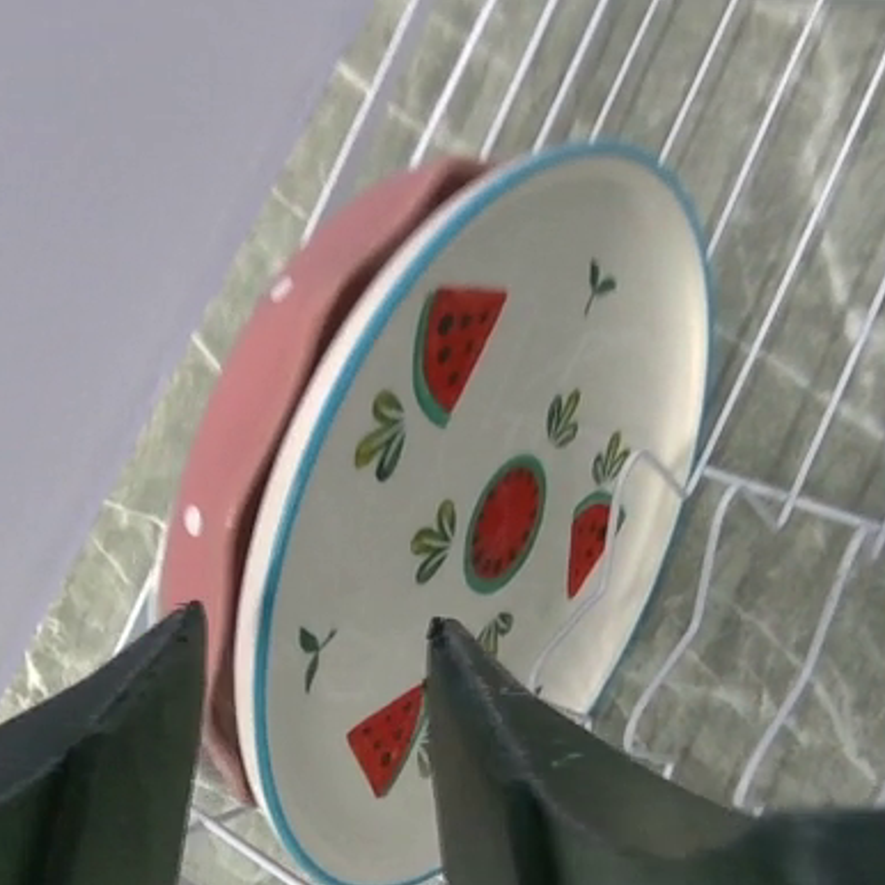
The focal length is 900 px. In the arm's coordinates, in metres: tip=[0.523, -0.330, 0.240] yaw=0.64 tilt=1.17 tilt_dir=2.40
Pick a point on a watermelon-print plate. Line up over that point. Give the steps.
Watermelon-print plate: pixel (526, 349)
Where the gripper would land: (564, 706)
Gap right in the image ≈ 0.020 m (as if seen from straight overhead; perspective puts the point's pixel left of the landing spot)
Gap up in the image ≈ 0.082 m
Image right, in the arm's axes = (cos(yaw), sin(yaw)) = (cos(0.64), sin(0.64)) = (0.802, 0.597)
Image up, in the arm's axes = (-sin(yaw), cos(yaw)) = (-0.597, 0.802)
Move = gap right × image right + gap up × image up = 0.020 × (0.802, 0.597) + 0.082 × (-0.597, 0.802) = (-0.033, 0.078) m
Target = tip + move = (0.523, -0.330) + (-0.033, 0.078) = (0.490, -0.252) m
Length of the move = √((-0.033)² + 0.078²) = 0.085 m
Lined up before the move (within 0.02 m)? 0.085 ≥ 0.02, so no
